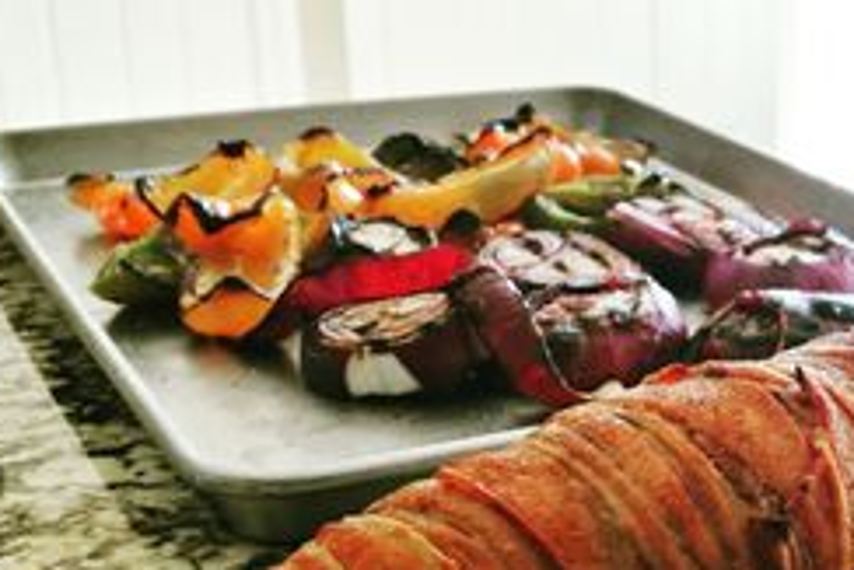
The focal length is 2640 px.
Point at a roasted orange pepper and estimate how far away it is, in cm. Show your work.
Pixel: (470, 190)
Edge pixels: (362, 215), (551, 166)
Apparent size = √((551 − 362)² + (215 − 166)²) = 195 px
Real size ≈ 8.3 cm
Distance from the camera = focal length × real size ÷ apparent size = 2640 × 8.3 ÷ 195 = 112.4 cm
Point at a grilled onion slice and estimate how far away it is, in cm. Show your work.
Pixel: (390, 347)
Edge pixels: (299, 354), (477, 344)
Apparent size = √((477 − 299)² + (354 − 344)²) = 178 px
Real size ≈ 6.3 cm
Distance from the camera = focal length × real size ÷ apparent size = 2640 × 6.3 ÷ 178 = 93.4 cm
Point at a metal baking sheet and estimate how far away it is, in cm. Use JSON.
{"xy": [390, 445], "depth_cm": 90.6}
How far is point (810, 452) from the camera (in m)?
0.739
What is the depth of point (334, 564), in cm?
70.4
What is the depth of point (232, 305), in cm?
98.4
